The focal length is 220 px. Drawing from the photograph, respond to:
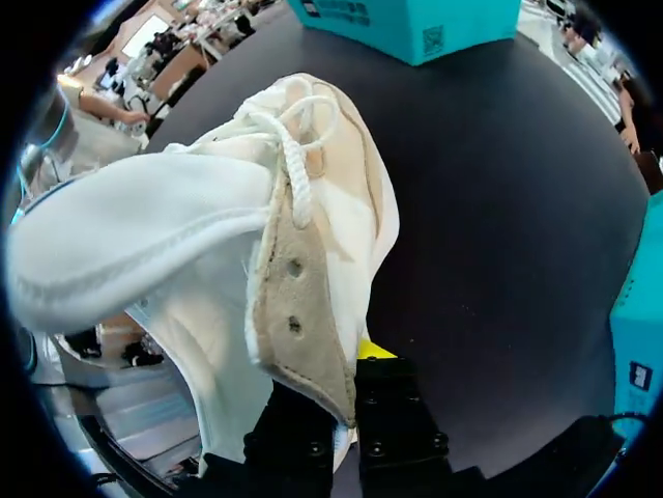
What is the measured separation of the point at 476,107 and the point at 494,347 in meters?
0.256

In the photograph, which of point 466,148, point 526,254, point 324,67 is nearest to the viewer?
point 526,254

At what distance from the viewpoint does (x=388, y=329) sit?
18.4cm

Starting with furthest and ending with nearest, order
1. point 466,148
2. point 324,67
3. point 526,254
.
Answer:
point 324,67 > point 466,148 > point 526,254

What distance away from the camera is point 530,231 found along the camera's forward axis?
153 mm

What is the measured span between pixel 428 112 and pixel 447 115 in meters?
0.021

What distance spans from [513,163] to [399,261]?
0.163m

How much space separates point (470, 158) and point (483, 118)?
0.063 meters

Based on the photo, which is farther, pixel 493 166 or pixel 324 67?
pixel 324 67

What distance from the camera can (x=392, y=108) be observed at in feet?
0.666

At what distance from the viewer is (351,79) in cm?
22.3

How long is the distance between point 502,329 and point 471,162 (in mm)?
161

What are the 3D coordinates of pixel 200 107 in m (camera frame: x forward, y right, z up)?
(0.335, -0.341, 0.345)

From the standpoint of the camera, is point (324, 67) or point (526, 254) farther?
point (324, 67)

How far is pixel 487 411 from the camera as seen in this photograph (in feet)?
0.473

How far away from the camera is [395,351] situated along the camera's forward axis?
18.0 centimetres

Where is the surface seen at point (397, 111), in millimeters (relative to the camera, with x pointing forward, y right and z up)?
(201, 57, 160)

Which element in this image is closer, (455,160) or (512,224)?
(512,224)

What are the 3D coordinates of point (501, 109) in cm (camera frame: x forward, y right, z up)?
(16.5, 18.5, 17.3)

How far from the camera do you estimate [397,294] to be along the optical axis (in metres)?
0.185

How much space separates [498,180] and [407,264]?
126mm

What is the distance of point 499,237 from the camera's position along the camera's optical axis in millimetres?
163

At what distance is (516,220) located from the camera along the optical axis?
0.158 m
